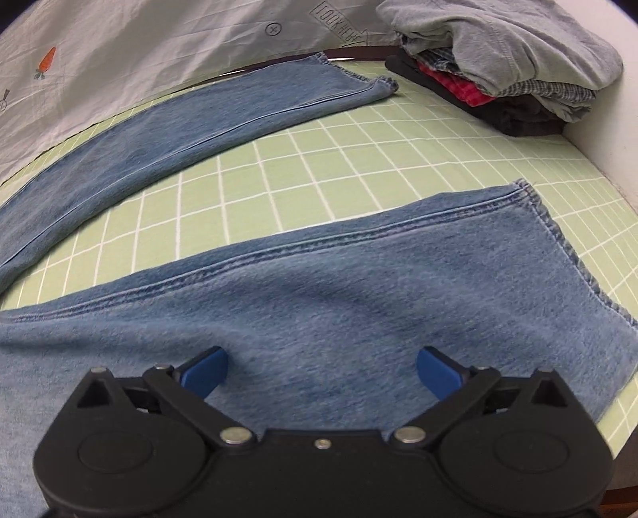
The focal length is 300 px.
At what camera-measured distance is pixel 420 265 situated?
0.17m

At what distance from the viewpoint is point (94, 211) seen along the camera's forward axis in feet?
0.72

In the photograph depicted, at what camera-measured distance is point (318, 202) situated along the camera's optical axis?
0.22 metres

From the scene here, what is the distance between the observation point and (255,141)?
0.28 meters

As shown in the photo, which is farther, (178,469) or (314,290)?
(314,290)

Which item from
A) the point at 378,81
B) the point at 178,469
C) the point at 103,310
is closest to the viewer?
the point at 178,469

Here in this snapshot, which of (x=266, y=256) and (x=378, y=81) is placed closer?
(x=266, y=256)

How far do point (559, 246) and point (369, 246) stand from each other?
17.1 centimetres

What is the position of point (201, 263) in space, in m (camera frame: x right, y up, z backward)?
(-0.074, 0.008, -0.167)

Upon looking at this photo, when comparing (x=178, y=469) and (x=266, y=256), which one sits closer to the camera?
(x=178, y=469)

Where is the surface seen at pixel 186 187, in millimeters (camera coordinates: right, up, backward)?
(-125, 80, -237)

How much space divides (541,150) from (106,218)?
53.0 cm

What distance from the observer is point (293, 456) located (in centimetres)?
5.0

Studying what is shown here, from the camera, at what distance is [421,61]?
1.068 feet

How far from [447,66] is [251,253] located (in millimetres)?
330

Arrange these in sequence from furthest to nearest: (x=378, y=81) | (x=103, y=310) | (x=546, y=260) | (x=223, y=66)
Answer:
1. (x=223, y=66)
2. (x=378, y=81)
3. (x=546, y=260)
4. (x=103, y=310)

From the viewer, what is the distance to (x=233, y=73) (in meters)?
0.43

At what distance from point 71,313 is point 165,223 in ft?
0.34

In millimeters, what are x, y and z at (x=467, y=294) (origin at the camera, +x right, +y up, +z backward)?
(84, -10, -163)

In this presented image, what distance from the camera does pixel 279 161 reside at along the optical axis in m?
0.26

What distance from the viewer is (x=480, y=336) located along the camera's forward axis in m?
0.15

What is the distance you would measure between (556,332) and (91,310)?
0.30 meters

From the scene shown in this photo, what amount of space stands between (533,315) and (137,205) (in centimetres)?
32.6
